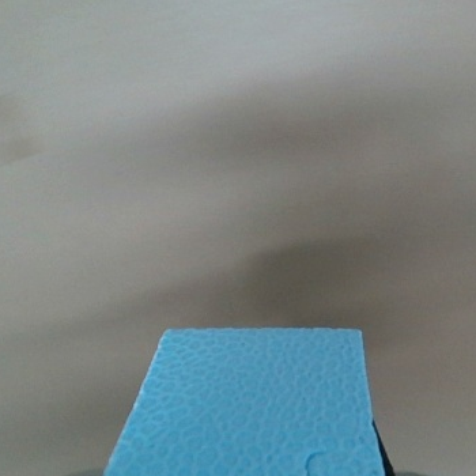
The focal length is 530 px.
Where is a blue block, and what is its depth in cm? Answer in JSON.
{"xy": [248, 460], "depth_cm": 11.8}
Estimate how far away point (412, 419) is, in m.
0.30
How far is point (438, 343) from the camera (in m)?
0.28
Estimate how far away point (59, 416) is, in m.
0.29
